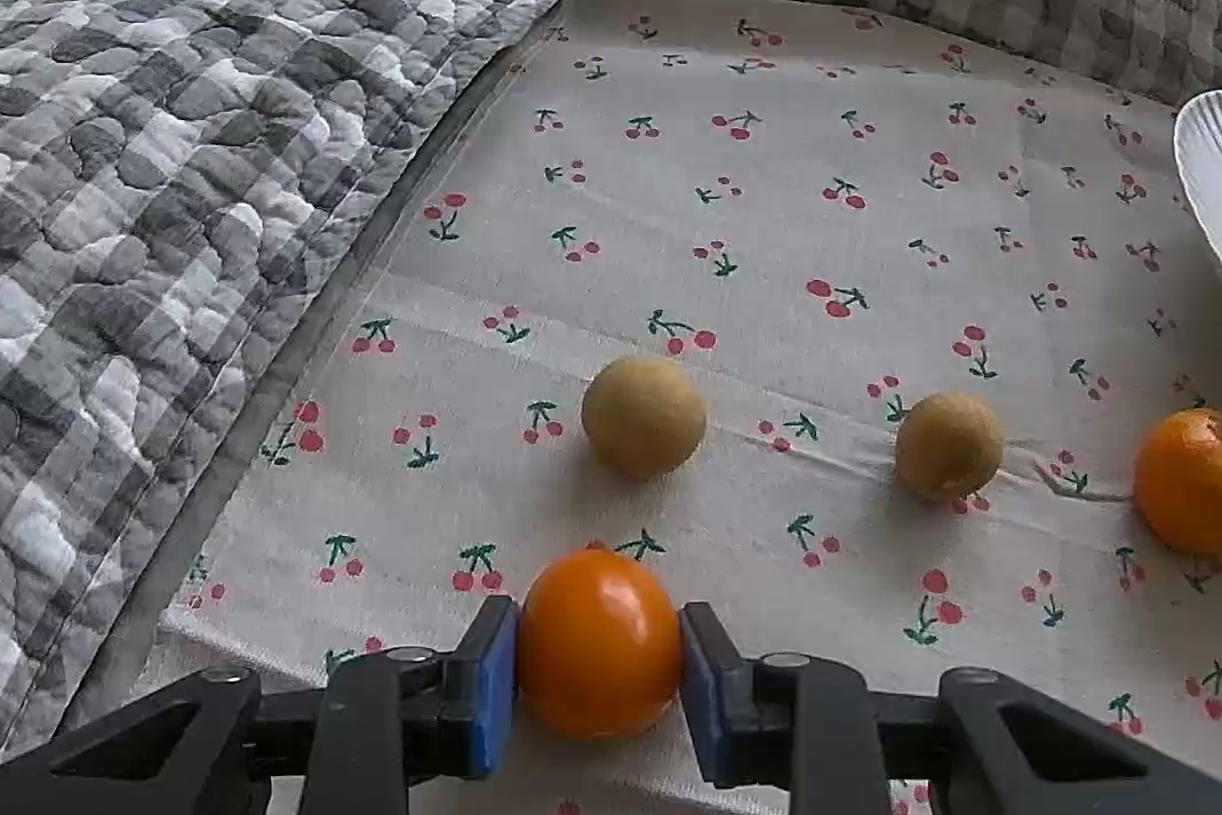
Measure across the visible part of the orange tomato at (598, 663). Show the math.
Actual size ≈ 3.4 cm
Edges: (598, 548), (598, 737)
Apparent size = 737 - 548 = 189 px
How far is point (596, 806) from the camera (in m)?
0.153
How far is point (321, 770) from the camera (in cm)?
7.5
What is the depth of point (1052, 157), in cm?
27.2
